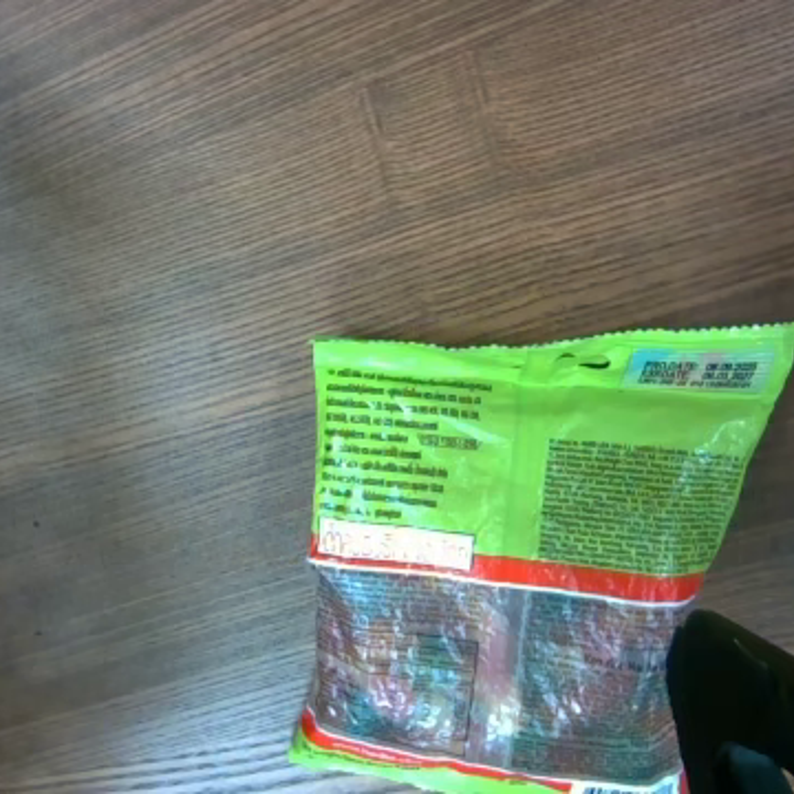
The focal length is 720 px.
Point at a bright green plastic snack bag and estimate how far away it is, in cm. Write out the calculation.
Location: (495, 508)
Opposite edges: (308, 543), (712, 563)
Size in pixels = √((712 − 308)² + (563 − 543)²) = 404 px
Real size ≈ 12.6 cm
Depth = focal length × real size ÷ size in pixels = 720 × 12.6 ÷ 404 = 22.5 cm
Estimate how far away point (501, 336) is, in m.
0.245
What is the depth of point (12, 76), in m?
0.257
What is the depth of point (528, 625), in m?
0.225
